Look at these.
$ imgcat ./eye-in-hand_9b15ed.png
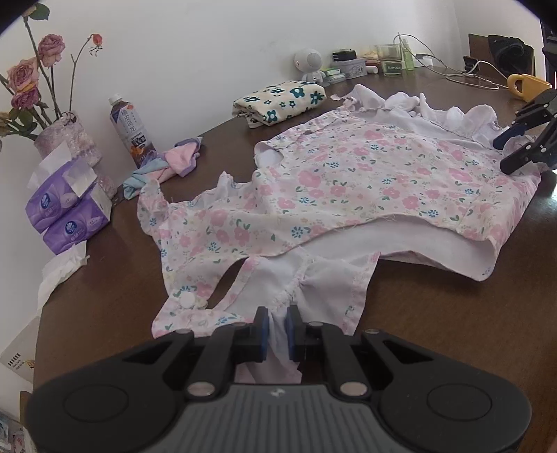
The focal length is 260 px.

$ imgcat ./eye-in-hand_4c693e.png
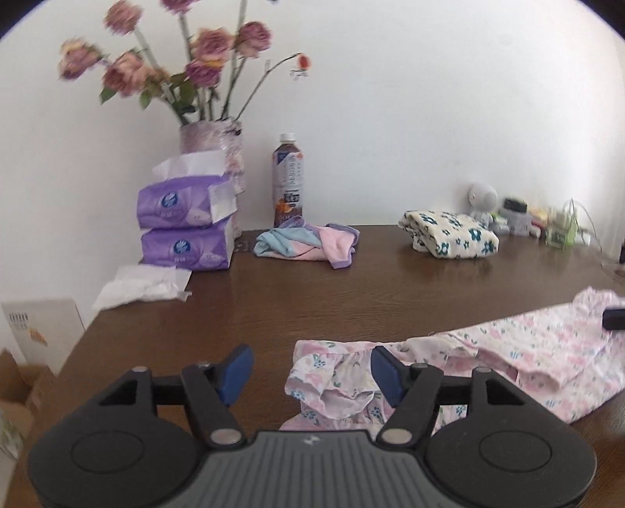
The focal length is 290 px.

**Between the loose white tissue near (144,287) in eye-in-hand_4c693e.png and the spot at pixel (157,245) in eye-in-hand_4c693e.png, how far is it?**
The distance is about 7.0 cm.

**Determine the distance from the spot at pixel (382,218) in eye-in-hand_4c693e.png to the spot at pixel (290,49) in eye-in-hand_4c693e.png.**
It's about 47.0 cm.

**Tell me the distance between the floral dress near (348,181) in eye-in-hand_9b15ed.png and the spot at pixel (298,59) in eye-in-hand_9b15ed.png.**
Roughly 60.2 cm.

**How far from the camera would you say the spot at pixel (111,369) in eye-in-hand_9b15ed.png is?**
Roughly 6.0 cm from the viewpoint.

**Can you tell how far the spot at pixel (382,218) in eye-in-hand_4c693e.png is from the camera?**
70.3 cm or so.

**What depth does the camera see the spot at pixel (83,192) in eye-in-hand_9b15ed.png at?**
It's roughly 34.3 cm from the lens.

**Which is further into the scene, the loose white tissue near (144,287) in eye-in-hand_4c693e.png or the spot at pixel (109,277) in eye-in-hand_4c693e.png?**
The spot at pixel (109,277) in eye-in-hand_4c693e.png is more distant.

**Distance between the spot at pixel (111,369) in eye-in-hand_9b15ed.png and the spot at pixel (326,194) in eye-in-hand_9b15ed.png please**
They're about 22.8 cm apart.

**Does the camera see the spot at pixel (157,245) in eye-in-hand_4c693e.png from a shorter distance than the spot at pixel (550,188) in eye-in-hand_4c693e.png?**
Yes

